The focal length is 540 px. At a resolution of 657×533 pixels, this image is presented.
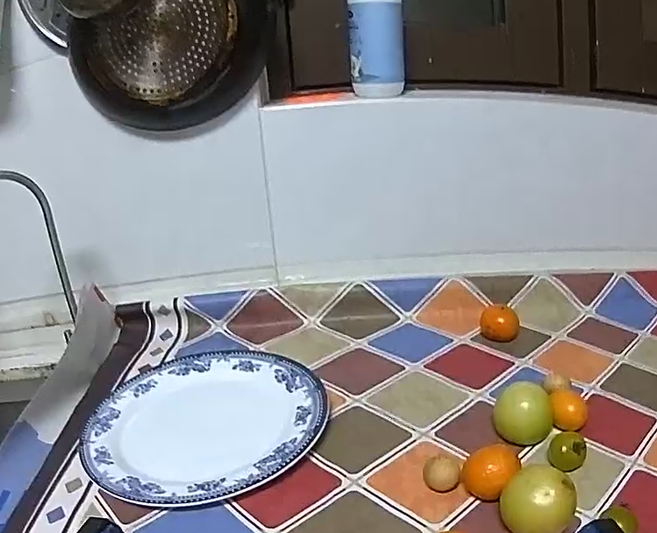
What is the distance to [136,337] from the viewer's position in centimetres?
61.9

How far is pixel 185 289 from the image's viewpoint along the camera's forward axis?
63.7cm

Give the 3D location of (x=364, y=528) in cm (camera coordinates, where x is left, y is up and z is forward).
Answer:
(-2.3, -17.0, 32.1)

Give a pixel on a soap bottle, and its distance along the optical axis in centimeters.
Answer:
(376, 24), 54.9 centimeters

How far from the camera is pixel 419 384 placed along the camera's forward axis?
48.2 cm

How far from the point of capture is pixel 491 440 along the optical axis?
0.397 meters

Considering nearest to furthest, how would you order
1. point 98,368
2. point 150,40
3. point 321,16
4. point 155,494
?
point 155,494 < point 150,40 < point 98,368 < point 321,16

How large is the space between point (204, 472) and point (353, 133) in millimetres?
386

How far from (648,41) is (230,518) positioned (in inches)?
29.55

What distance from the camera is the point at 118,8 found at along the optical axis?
47.0cm

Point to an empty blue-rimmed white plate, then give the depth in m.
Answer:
[146,472], 0.387 m

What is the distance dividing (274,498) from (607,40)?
669 millimetres

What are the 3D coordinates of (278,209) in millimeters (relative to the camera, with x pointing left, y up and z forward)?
(57, 67, 616)

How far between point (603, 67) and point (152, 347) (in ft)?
2.199

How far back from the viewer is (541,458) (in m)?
0.369

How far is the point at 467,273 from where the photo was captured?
0.626 meters

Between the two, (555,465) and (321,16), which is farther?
(321,16)

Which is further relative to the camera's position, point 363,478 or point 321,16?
point 321,16

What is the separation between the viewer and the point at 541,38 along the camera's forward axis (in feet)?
1.997
